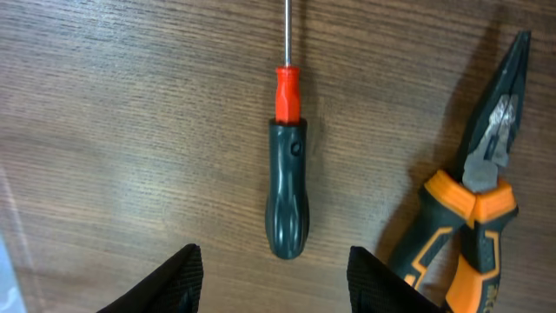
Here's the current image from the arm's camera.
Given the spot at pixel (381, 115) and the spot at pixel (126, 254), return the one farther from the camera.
spot at pixel (126, 254)

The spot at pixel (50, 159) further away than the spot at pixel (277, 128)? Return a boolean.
true

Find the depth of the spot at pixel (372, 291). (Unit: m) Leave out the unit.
0.07

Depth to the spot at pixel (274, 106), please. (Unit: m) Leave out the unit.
0.14

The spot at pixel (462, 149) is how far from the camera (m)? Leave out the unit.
0.13

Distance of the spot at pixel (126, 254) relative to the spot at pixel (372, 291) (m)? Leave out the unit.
0.17

